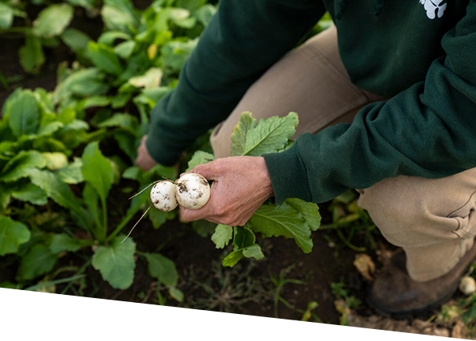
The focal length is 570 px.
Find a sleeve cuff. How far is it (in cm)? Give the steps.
Location: (288, 175)
Edge pixels: (278, 153), (305, 200)
Apparent span = √((305 - 278)² + (200 - 153)²) = 54 px
Physical span ≈ 6.5 cm
Depth = focal length · physical span / apparent span = 570 · 6.5 / 54 = 68.6 cm
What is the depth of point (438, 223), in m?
0.76
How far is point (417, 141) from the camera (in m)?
0.65
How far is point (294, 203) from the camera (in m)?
0.73
